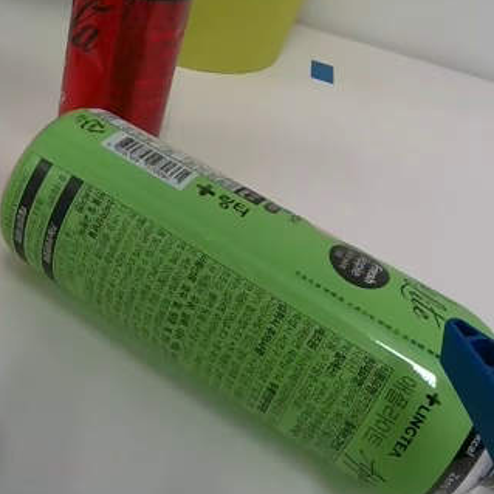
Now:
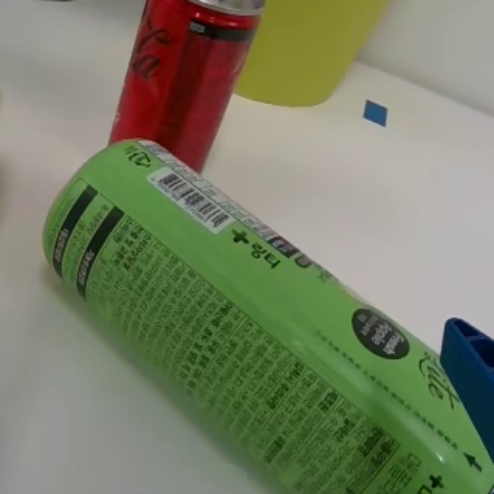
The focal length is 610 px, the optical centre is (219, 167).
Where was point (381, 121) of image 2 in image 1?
[329, 79]
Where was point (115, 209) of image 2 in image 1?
[73, 179]
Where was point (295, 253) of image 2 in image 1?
[262, 200]
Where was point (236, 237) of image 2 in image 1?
[201, 191]
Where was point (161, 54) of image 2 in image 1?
[100, 23]
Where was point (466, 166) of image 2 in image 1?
[416, 113]
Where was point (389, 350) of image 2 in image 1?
[370, 280]
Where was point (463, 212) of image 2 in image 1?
[419, 156]
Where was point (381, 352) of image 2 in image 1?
[362, 283]
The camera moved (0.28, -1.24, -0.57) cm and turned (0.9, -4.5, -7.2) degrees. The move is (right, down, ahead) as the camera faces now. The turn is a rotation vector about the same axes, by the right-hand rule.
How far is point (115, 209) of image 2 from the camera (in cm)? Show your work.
Match in image 1: (73, 179)
Lens distortion: small
With the camera's turn undone = (73, 179) rotated by (-0.9, 4.5, 7.2) degrees = (122, 173)
Shift in y = 173 - 209 = -36 px
Pixels from centre = 173 - 167 = 6 px
Depth = (focal length * move down - pixels from centre * move ahead) / shift = (610 * (-1.24) - 6 * (-0.57)) / (-36) = (-756.4 - (-3.42)) / (-36) = -752.98 / (-36) = 20.9 cm
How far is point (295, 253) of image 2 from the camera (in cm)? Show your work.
Match in image 1: (262, 200)
Lens distortion: small
With the camera's turn undone = (262, 200) rotated by (-0.9, 4.5, 7.2) degrees = (305, 218)
Shift in y = 218 - 253 = -35 px
Pixels from centre = 218 - 167 = 51 px
Depth = (focal length * move down - pixels from centre * move ahead) / shift = (610 * (-1.24) - 51 * (-0.57)) / (-35) = (-756.4 - (-29.07)) / (-35) = -727.33 / (-35) = 20.8 cm
